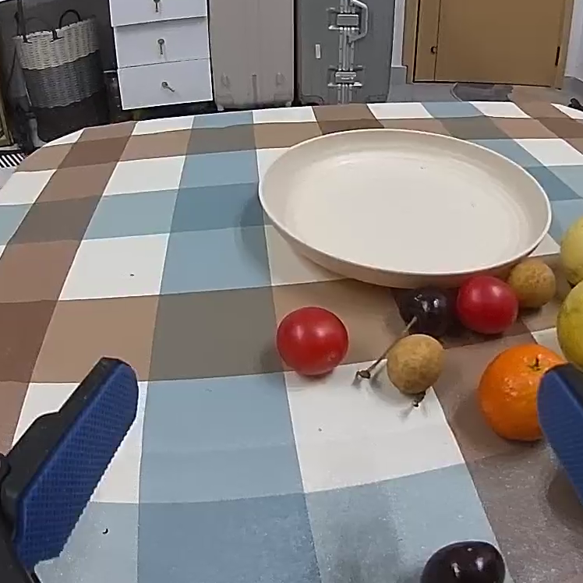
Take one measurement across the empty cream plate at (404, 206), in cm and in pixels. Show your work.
Physical size ~ 19.7 cm
Edges: (263, 208), (551, 208)
Size in the image = 551 - 263 = 288 px
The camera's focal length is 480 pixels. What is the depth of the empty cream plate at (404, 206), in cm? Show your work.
Distance from the camera = focal length * physical size / size in the image = 480 * 19.7 / 288 = 32.8 cm
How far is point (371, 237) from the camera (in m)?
0.315
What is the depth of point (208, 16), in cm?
164.4
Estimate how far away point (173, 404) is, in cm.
20.3
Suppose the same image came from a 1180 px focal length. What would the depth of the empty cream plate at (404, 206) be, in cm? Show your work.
Distance from the camera = focal length * physical size / size in the image = 1180 * 19.7 / 288 = 80.7 cm
